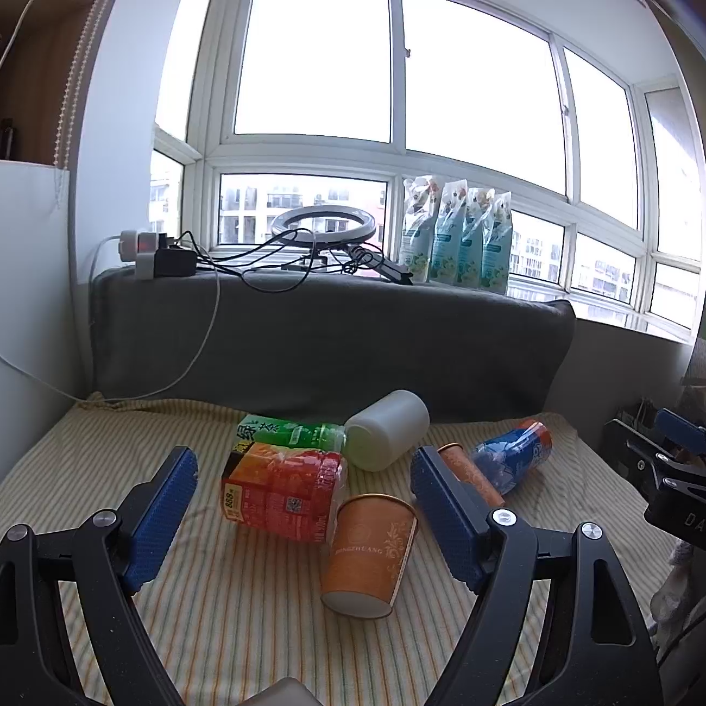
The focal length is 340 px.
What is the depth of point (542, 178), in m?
1.040
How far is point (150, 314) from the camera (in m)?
0.457
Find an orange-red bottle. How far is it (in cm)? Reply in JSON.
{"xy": [284, 489], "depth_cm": 24.4}
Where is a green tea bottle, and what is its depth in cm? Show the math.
Position in the image: (289, 432)
Edge pixels: (237, 427), (345, 439)
Span in pixels = √((345 − 237)² + (439 − 427)²) = 109 px
True span ≈ 11.4 cm
Distance from the camera = focal length × true span ÷ span in pixels = 340 × 11.4 ÷ 109 = 35.6 cm
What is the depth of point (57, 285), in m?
0.417
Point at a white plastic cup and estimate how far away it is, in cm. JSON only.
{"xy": [387, 429], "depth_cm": 34.2}
